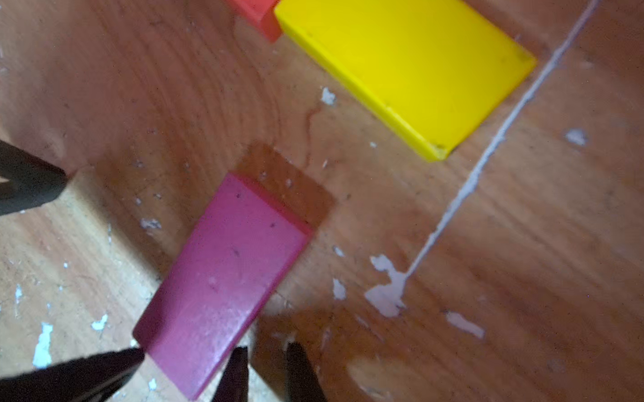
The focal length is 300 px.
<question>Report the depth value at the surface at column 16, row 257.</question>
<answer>Roughly 4.6 inches.</answer>
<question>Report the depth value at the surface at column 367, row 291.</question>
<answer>Roughly 3.9 inches.</answer>
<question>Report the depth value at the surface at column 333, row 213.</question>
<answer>Roughly 3.9 inches.</answer>
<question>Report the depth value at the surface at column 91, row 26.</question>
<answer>Roughly 4.3 inches.</answer>
